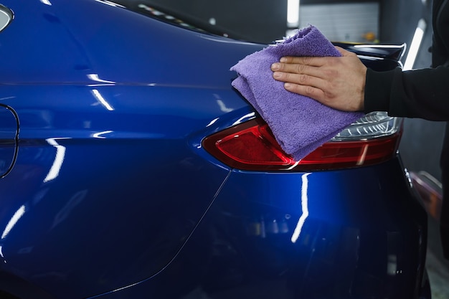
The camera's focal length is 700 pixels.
| width of the folded cloth at (285, 105) in scene | 18 cm |
| depth reading for the tail light lens | 130 cm |
| camera range to the folded cloth at (285, 105) | 128 cm |
